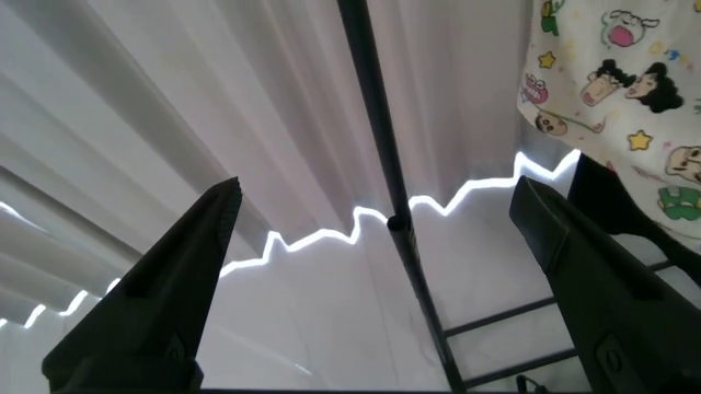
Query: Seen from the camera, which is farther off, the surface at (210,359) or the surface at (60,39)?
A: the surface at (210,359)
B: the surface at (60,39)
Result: A
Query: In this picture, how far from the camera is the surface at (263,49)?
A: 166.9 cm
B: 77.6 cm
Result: B
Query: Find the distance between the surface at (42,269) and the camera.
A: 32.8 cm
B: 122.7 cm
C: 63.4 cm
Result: B
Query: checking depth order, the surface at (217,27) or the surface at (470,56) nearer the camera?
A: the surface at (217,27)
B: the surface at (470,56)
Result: A
